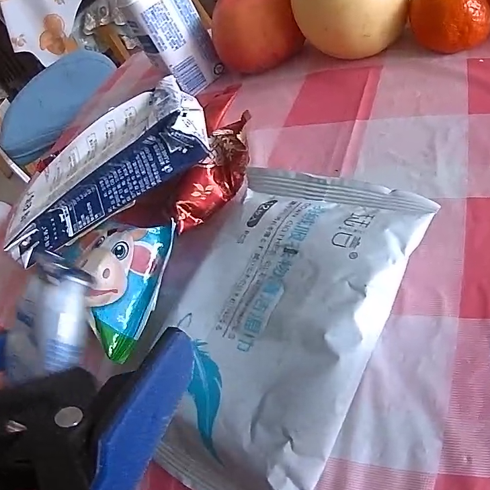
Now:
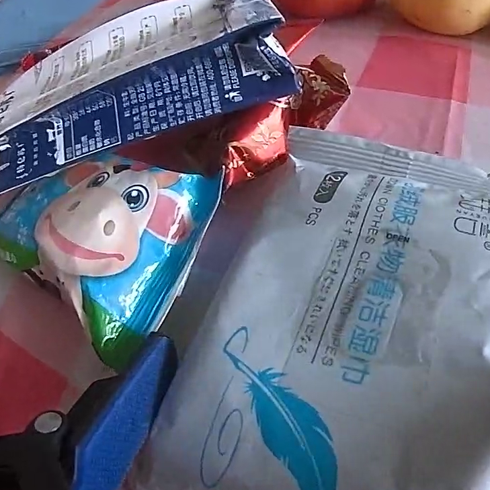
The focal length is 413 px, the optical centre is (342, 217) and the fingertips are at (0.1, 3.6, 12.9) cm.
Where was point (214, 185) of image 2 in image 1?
[170, 233]
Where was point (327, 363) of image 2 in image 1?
[231, 337]
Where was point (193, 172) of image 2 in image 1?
[159, 224]
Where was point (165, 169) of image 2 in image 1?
[138, 226]
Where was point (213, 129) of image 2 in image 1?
[165, 192]
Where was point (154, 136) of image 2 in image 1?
[125, 207]
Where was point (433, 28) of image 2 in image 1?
[347, 56]
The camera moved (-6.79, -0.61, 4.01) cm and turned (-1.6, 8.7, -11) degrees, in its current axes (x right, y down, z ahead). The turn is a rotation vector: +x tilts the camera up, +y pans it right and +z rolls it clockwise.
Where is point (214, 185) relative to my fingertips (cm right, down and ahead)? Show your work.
Match in image 1: (170, 233)
Lens distortion: too large to triangulate
Estimated depth ≈ 13.6 cm
Right of the camera ≈ -4.4 cm
Down from the camera ≈ -1.1 cm
Offset = (right, down, depth) - fingertips = (-4.4, -1.1, 13.6) - (0.1, 3.6, 12.9) = (-4.5, -4.7, 0.7) cm
Between the fingers? no
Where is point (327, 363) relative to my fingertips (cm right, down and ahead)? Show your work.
Match in image 1: (231, 337)
Lens distortion: small
Corrected for the turn = (231, 337) rotated by (1.6, -8.7, 11) degrees = (140, 301)
Parallax in x = 140 - 327 = -187 px
Pixels from centre = 140 - 342 = -202 px
Depth = (focal length · move right - pixels from centre · move ahead) / parallax = (413 · (-6.79) - (-202) · 4.01) / (-187) = (-2804.27 - (-810.02)) / (-187) = -1994.25 / (-187) = 10.7 cm
Right of the camera ≈ -0.4 cm
Down from the camera ≈ 3.9 cm
Offset = (right, down, depth) - fingertips = (-0.4, 3.9, 10.7) - (0.1, 3.6, 12.9) = (-0.5, 0.3, -2.2) cm
Between the fingers? yes
